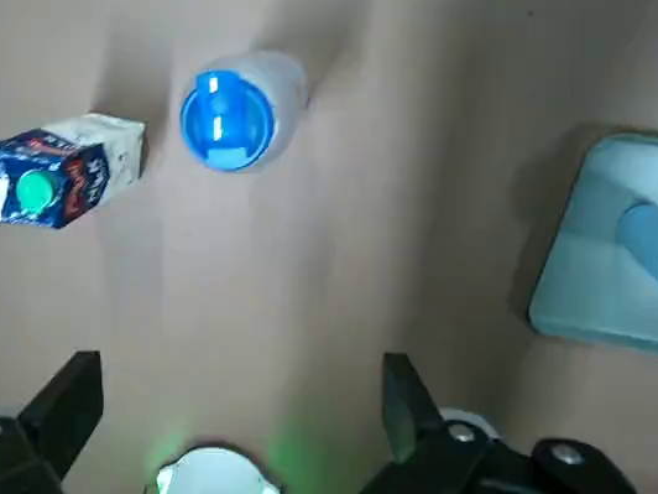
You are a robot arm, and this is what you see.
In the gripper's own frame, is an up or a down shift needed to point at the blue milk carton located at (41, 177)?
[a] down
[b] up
[b]
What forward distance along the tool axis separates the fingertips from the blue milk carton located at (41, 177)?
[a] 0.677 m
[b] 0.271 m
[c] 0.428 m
[b]
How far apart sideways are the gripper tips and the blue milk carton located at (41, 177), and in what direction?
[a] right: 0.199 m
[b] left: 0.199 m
[b]
